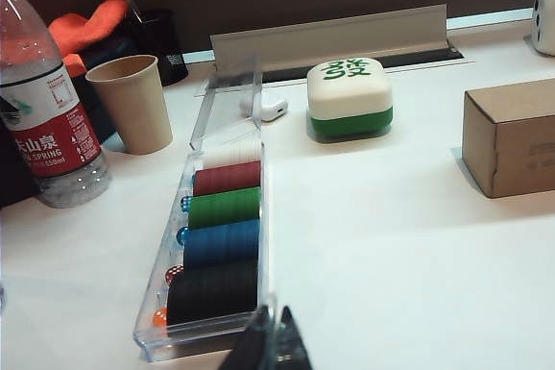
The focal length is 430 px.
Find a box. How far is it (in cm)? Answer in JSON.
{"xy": [541, 135], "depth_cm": 32.4}
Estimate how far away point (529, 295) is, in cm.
26.7
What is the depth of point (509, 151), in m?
0.33
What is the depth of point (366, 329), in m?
0.26
